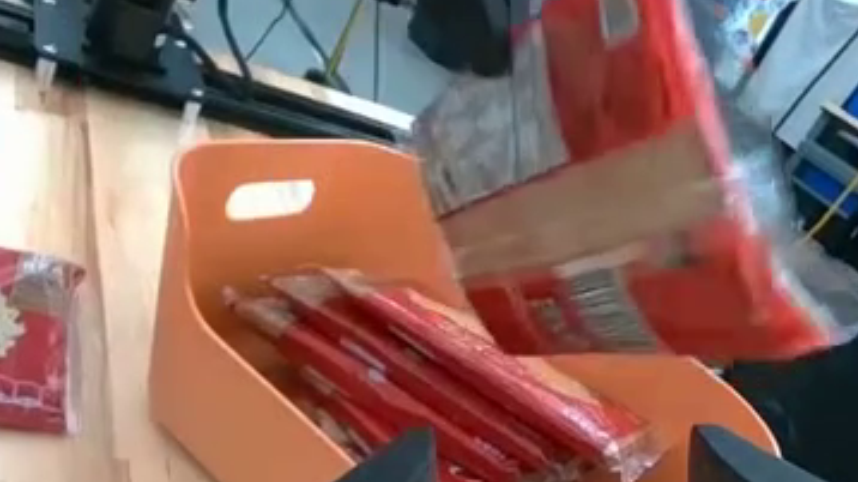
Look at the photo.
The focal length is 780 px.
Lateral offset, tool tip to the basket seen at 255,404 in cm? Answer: 10.4 cm to the left or so.
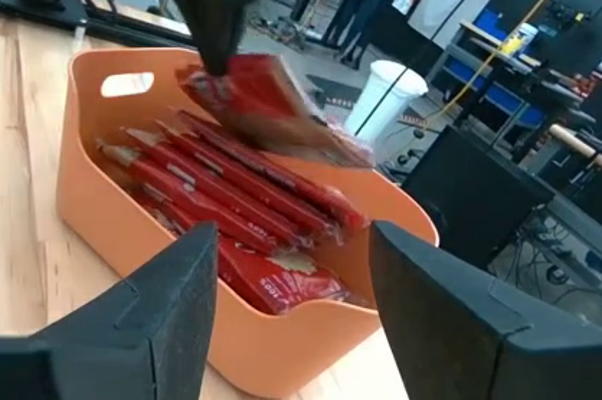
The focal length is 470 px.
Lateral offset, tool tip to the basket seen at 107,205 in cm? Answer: 10.7 cm to the left or so.
